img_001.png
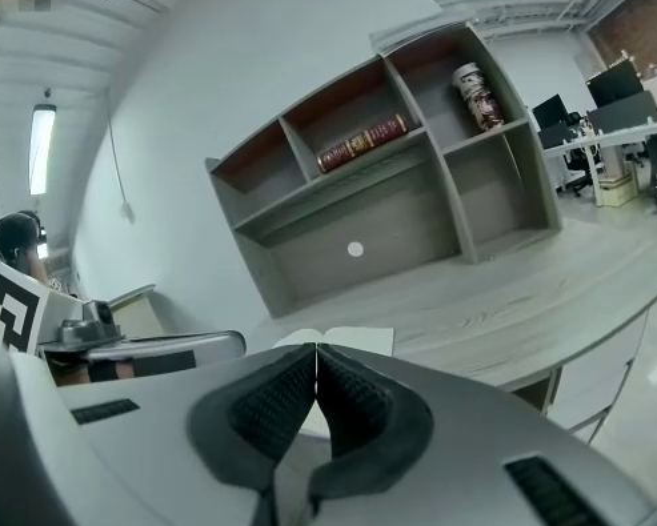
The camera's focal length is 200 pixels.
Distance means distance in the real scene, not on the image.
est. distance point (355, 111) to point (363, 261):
631 millimeters
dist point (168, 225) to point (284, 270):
937 millimeters
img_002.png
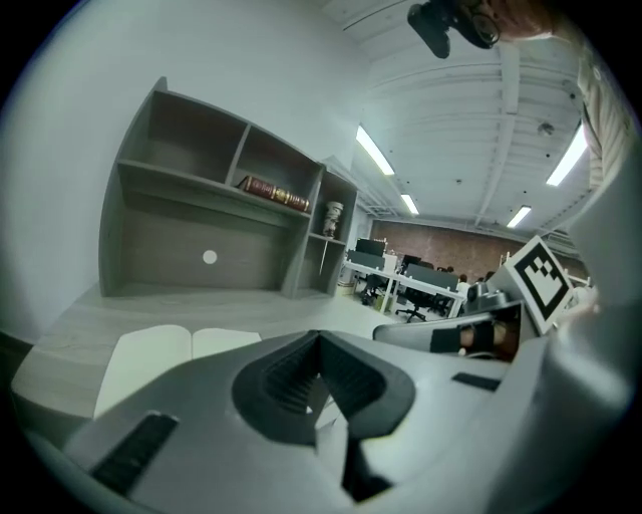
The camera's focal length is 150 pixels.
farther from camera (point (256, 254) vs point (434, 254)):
point (434, 254)
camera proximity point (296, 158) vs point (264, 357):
point (264, 357)
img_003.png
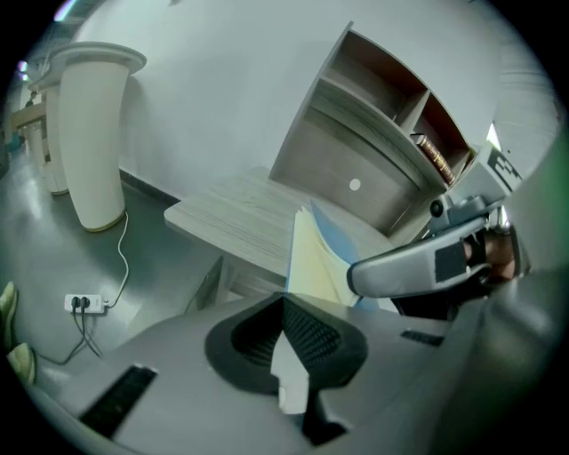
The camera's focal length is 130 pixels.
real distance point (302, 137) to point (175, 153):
575 millimeters
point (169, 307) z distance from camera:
360 millimeters
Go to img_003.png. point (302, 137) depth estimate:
429 millimeters
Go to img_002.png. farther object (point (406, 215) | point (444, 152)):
point (406, 215)
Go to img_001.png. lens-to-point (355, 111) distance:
696 millimeters
